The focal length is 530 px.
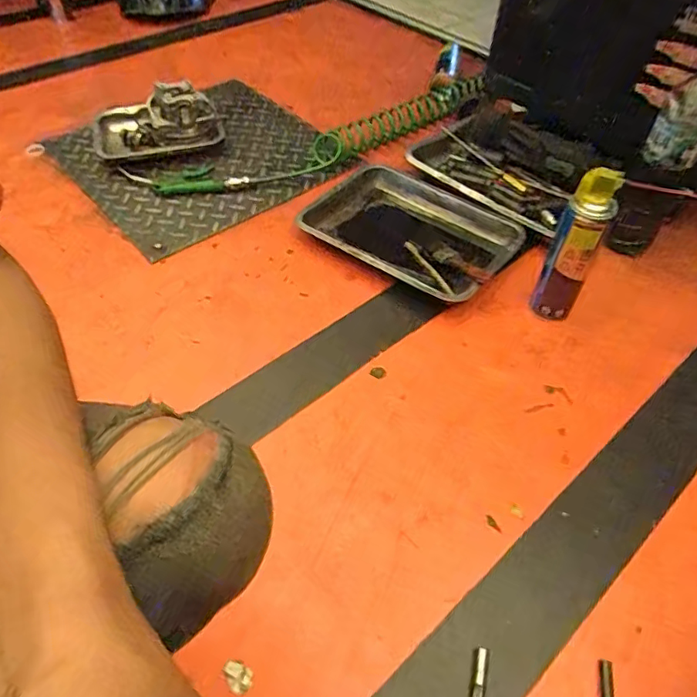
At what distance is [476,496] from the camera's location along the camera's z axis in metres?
0.663

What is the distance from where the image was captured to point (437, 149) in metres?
1.172

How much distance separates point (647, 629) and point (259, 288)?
0.718 metres

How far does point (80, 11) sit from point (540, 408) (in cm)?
192.8

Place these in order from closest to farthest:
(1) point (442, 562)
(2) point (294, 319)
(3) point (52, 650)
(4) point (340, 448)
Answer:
1. (3) point (52, 650)
2. (1) point (442, 562)
3. (4) point (340, 448)
4. (2) point (294, 319)

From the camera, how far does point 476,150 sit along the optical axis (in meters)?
1.178

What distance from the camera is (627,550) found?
607 mm

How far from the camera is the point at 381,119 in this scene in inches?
47.88

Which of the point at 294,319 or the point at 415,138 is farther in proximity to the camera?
the point at 415,138

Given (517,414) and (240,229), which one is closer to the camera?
(517,414)

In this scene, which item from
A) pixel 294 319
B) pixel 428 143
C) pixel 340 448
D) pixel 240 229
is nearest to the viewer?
pixel 340 448

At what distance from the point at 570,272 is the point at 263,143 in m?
0.744

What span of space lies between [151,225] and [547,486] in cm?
82.6

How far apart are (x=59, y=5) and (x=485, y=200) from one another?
161.9 centimetres

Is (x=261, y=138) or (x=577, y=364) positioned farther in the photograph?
(x=261, y=138)

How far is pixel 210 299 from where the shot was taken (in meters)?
0.867

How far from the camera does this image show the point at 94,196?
107.9cm

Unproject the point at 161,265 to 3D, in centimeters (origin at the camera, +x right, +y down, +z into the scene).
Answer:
(-33.1, -14.7, 93.9)

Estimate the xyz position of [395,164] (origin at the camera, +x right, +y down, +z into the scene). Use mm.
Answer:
(100, -388, 1119)

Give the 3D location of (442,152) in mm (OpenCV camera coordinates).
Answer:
(208, -437, 1179)

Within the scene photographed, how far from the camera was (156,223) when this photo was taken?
1.015 meters

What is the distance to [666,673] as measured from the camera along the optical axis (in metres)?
0.550

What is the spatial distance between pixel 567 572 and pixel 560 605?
0.038 metres
